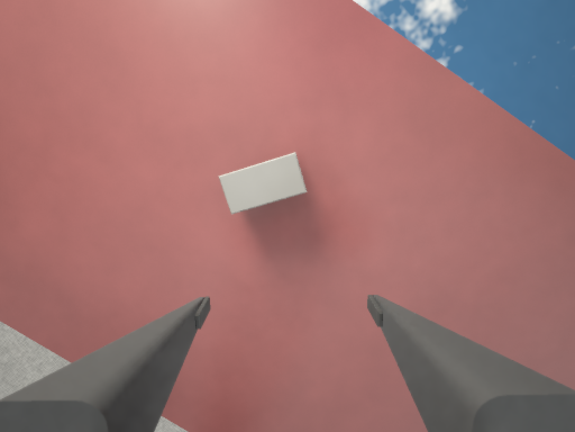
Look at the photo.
Does the block at (263, 183) sit beyond the 70 millimeters mark from the camera?
yes
How far from the block at (263, 183) is the point at (45, 62)?
About 178 millimeters, straight-line.
Which is farther from the spot the photo was taken from, the point at (49, 318) or the point at (375, 53)?
Probably the point at (49, 318).
What's the camera depth reading for the point at (23, 342)?
I'd estimate 1136 millimeters.
How far does the point at (166, 205) lie from the point of view of this shot?
That's 193 millimeters.
